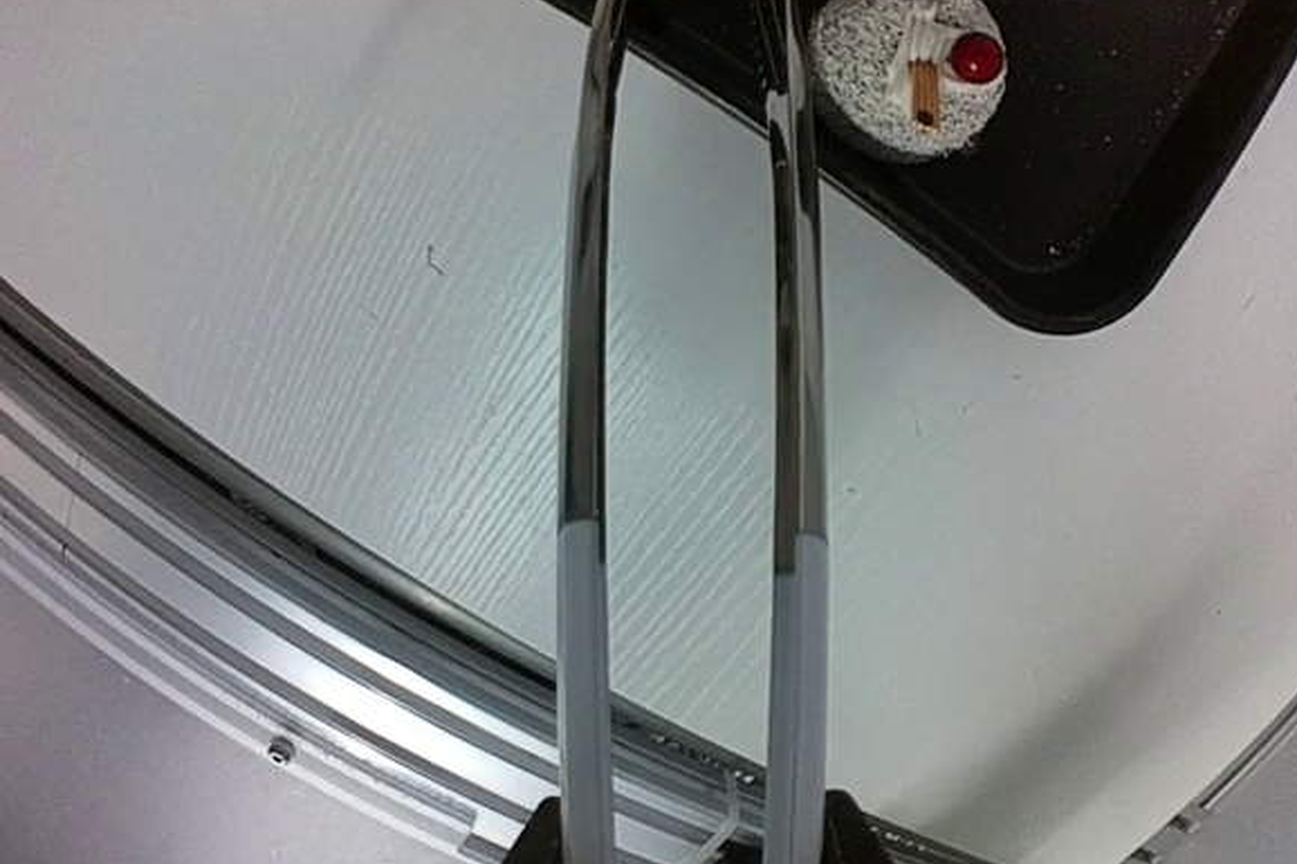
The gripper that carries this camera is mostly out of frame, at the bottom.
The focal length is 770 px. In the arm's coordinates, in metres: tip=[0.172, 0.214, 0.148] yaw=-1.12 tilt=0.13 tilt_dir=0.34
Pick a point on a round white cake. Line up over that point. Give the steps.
Round white cake: at (900, 16)
Where the gripper would land: (688, 445)
Gap right in the image ≈ 0.055 m
Gap up in the image ≈ 0.123 m
Image right, in the arm's axes = (cos(yaw), sin(yaw)) = (cos(-1.12), sin(-1.12)) = (0.436, -0.900)
Image up, in the arm's axes = (-sin(yaw), cos(yaw)) = (0.900, 0.436)
Move = gap right × image right + gap up × image up = 0.055 × (0.436, -0.900) + 0.123 × (0.900, 0.436) = (0.135, 0.004) m
Target = tip + move = (0.172, 0.214) + (0.135, 0.004) = (0.307, 0.218) m
Distance to move = √(0.135² + 0.004²) = 0.135 m
Lined up to begin with (within 0.02 m)? 0.135 ≥ 0.02, so no
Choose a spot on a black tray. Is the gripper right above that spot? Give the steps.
Black tray: at (1154, 16)
Where the gripper would land: (688, 445)
Gap right in the image ≈ 0.150 m
Gap up in the image ≈ 0.142 m
Image right, in the arm's axes = (cos(yaw), sin(yaw)) = (cos(-1.12), sin(-1.12)) = (0.436, -0.900)
Image up, in the arm's axes = (-sin(yaw), cos(yaw)) = (0.900, 0.436)
Move = gap right × image right + gap up × image up = 0.150 × (0.436, -0.900) + 0.142 × (0.900, 0.436) = (0.193, -0.073) m
Target = tip + move = (0.172, 0.214) + (0.193, -0.073) = (0.365, 0.141) m
Distance to move = √(0.193² + (-0.073)²) = 0.206 m
Lined up (within 0.02 m)? 0.206 ≥ 0.02, so no
